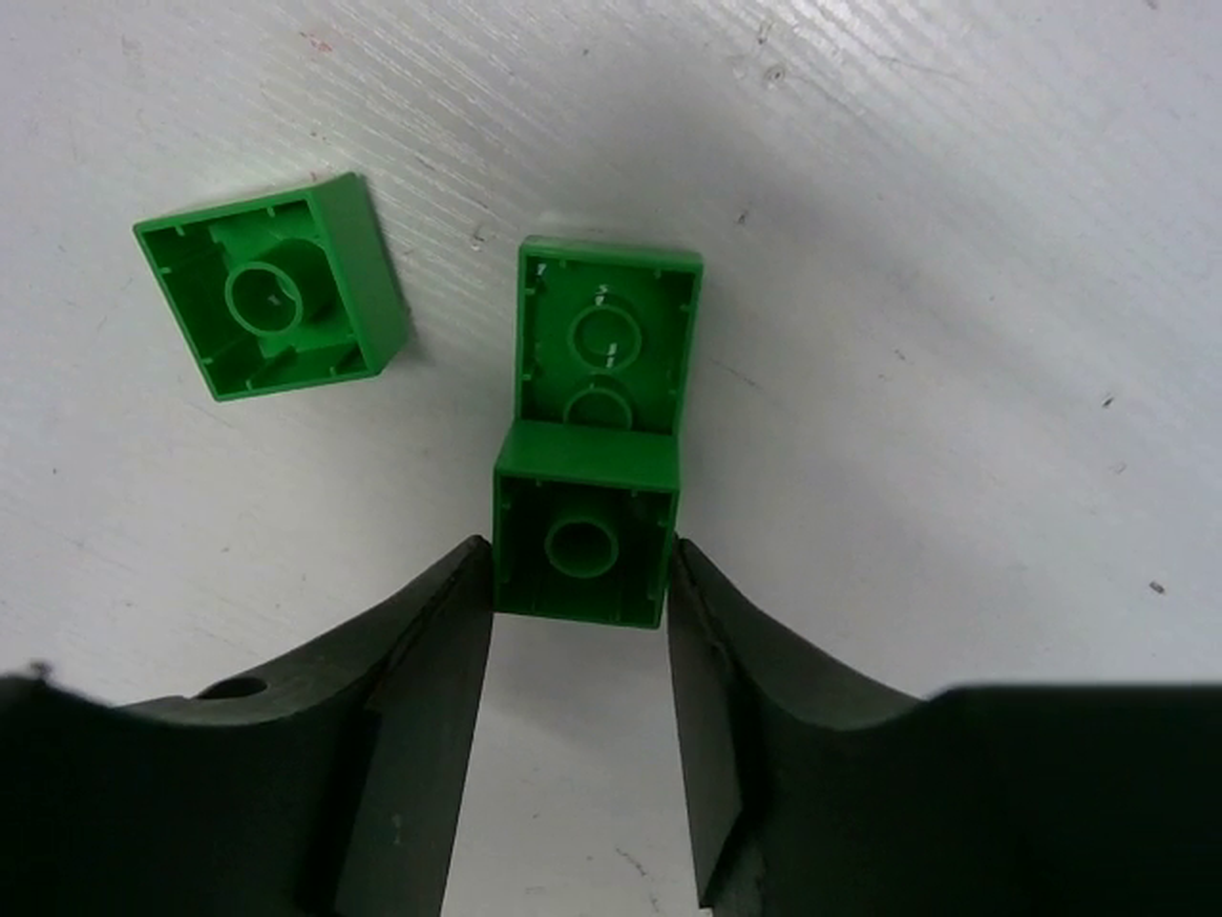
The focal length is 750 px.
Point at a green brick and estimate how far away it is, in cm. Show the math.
Pixel: (277, 281)
Edges: (176, 317), (390, 267)
Span in pixels = sqrt((390 - 176)^2 + (317 - 267)^2) = 220 px
Actual span: about 3.7 cm
Depth = focal length * actual span / span in pixels = 750 * 3.7 / 220 = 12.6 cm
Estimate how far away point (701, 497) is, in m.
0.163
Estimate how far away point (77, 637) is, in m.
0.197
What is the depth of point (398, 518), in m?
0.171
